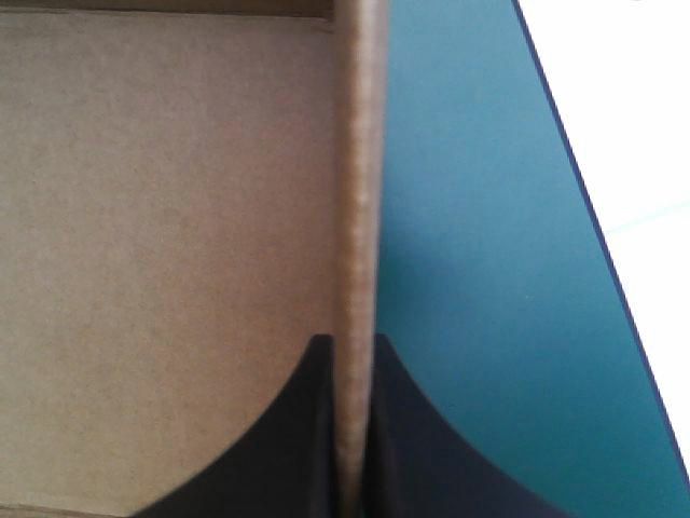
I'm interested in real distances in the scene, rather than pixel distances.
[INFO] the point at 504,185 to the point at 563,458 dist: 4 inches.
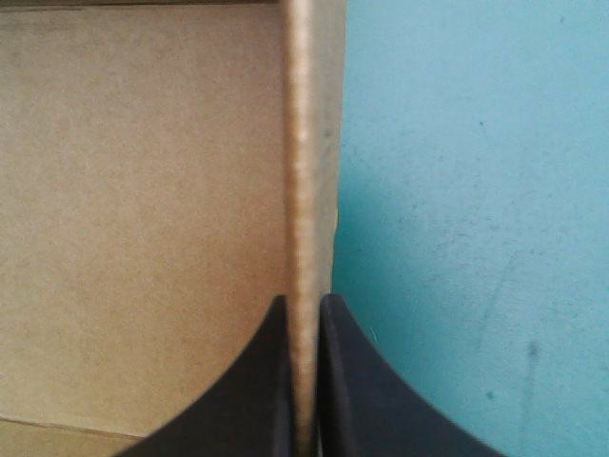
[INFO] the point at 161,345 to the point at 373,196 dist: 7 inches.
